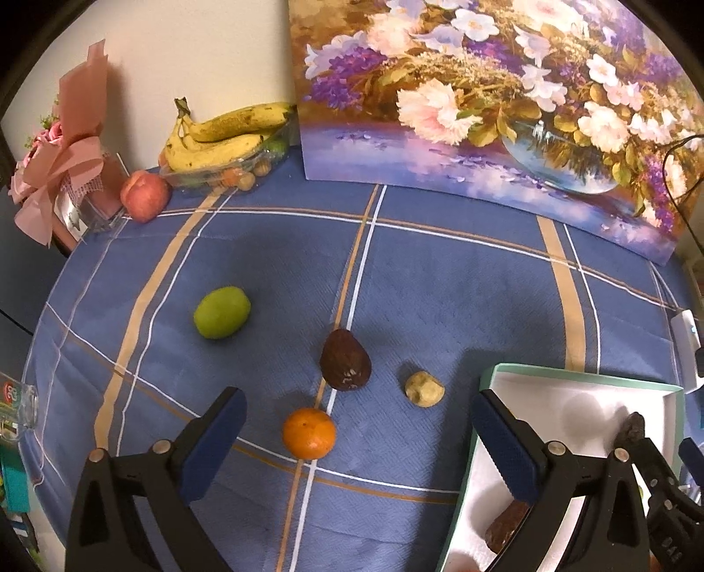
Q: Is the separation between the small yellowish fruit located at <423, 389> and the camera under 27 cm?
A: Yes
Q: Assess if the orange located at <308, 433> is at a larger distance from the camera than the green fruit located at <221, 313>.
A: No
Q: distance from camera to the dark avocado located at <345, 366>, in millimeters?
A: Approx. 173 mm
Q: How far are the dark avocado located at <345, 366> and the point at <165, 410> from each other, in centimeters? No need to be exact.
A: Approx. 17 cm
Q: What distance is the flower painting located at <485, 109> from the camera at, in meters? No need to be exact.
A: Approx. 0.19 m
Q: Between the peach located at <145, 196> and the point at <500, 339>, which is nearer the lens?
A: The point at <500, 339>
